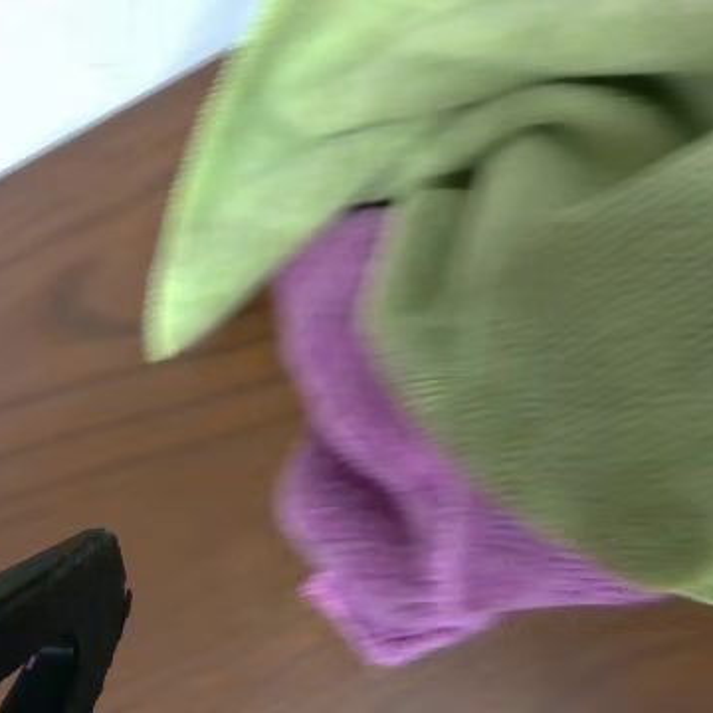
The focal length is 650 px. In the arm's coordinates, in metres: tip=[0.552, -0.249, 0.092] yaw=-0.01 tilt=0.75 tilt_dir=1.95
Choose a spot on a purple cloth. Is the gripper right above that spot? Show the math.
Purple cloth: at (418, 555)
Where the gripper would land: (496, 571)
Gap right in the picture ≈ -0.027 m
Gap up in the picture ≈ 0.002 m
Picture right, in the arm's axes = (cos(yaw), sin(yaw)) = (cos(-0.01), sin(-0.01)) = (1.000, -0.010)
Picture up, in the arm's axes = (-sin(yaw), cos(yaw)) = (0.010, 1.000)
Move = gap right · picture right + gap up · picture up = -0.027 · (1.000, -0.010) + 0.002 · (0.010, 1.000) = (-0.027, 0.002) m
New position = tip + move = (0.552, -0.249) + (-0.027, 0.002) = (0.525, -0.247) m
Length of the move = √((-0.027)² + 0.002²) = 0.027 m
Lined up (within 0.02 m)? 0.027 ≥ 0.02, so no
